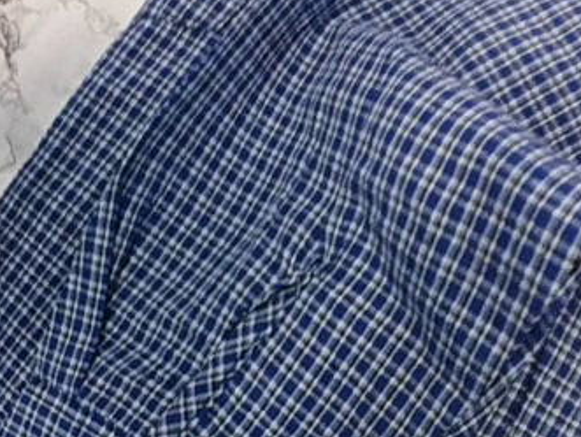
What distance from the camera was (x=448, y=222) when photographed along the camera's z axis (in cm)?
14.9

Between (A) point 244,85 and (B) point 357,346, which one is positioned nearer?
(B) point 357,346

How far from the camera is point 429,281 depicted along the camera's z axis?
15.5 cm

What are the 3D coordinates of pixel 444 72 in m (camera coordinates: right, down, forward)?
(0.045, -0.042, 0.170)

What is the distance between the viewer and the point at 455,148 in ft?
0.493

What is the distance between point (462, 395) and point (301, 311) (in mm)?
53

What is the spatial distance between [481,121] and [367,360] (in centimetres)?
7.3

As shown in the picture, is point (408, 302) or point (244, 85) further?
point (244, 85)

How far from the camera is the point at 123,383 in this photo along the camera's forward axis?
0.587ft

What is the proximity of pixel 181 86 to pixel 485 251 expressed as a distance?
121 millimetres

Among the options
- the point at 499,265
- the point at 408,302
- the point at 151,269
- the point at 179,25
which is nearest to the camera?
the point at 499,265

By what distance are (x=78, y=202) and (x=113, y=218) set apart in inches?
1.01

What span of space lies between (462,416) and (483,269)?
4.1cm

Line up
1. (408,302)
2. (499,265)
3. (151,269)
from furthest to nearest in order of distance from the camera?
(151,269), (408,302), (499,265)

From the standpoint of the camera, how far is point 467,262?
5.75 inches

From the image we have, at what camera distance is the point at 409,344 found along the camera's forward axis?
166mm

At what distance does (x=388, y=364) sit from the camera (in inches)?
6.57

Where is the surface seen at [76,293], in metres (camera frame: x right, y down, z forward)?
(-0.070, 0.024, 0.188)

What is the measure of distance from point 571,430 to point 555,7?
143 millimetres

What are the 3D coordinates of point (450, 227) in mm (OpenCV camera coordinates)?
(40, 2, 149)

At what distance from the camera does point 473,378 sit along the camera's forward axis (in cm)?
14.8

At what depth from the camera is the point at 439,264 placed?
0.152 meters

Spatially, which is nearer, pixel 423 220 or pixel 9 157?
pixel 423 220
